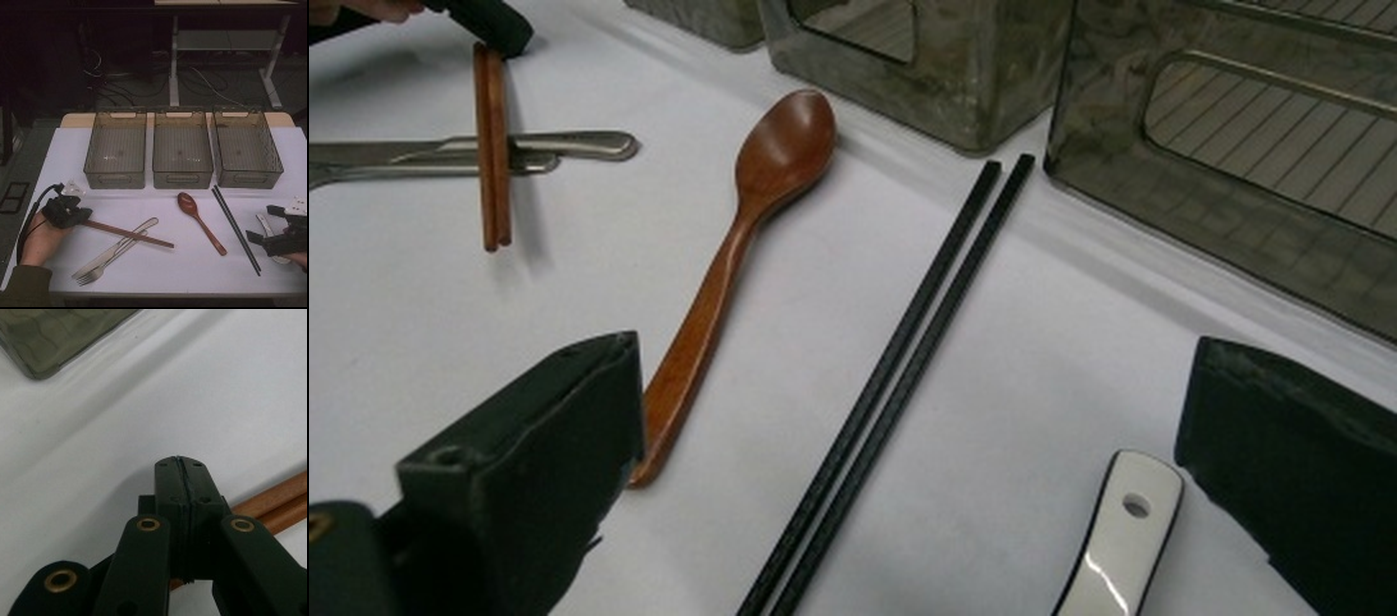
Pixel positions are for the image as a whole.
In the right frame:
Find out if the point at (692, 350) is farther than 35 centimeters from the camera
No.
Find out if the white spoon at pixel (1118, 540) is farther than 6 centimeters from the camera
Yes.
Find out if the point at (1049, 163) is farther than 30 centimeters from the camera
No.
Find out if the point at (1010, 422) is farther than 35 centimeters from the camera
No.
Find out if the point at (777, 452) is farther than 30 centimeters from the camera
No.
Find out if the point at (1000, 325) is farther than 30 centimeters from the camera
No.
